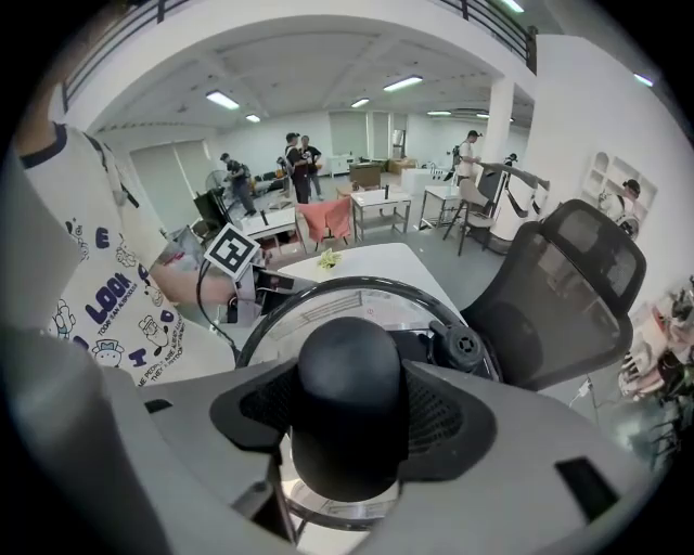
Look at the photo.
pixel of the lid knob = [349, 358]
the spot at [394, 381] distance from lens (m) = 0.09
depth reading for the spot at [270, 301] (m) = 0.28
